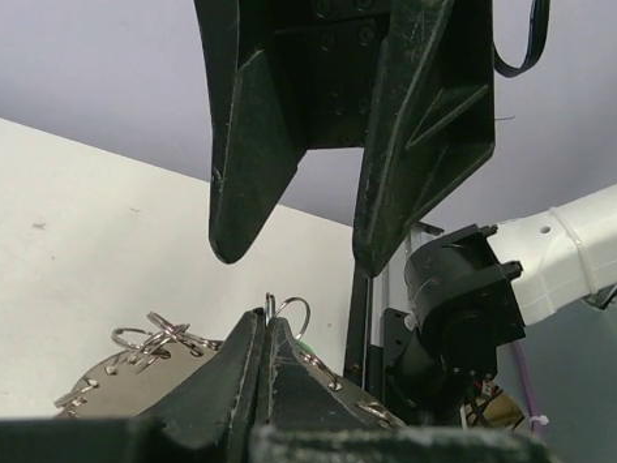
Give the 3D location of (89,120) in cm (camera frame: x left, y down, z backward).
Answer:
(29.2, -14.8, -67.9)

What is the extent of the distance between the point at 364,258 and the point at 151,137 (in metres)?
0.598

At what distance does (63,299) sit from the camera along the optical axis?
42.0 cm

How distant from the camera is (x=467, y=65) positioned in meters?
0.172

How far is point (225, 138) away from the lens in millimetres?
166

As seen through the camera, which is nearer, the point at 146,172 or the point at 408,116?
the point at 408,116

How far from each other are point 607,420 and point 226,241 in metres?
0.490

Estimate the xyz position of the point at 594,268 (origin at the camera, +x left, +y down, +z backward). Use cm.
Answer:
(-18.9, 2.4, -34.5)

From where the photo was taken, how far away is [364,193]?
0.143 m

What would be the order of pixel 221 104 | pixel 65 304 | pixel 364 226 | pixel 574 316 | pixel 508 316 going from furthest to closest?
pixel 574 316, pixel 65 304, pixel 508 316, pixel 221 104, pixel 364 226

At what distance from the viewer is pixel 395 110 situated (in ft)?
0.475

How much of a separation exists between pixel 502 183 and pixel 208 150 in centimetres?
38.0

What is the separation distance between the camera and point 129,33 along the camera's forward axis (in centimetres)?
61.7

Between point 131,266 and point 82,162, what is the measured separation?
200mm

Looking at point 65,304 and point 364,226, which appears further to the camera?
point 65,304

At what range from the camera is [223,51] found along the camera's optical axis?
0.563 feet

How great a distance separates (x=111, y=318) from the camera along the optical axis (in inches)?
16.43

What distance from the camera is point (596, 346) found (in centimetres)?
59.7

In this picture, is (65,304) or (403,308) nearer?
(65,304)

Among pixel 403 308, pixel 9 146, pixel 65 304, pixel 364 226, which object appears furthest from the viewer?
pixel 9 146

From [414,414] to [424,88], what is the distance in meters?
0.325

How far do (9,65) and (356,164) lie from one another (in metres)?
0.466

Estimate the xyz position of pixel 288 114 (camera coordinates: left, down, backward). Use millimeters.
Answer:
(8, -44, -199)
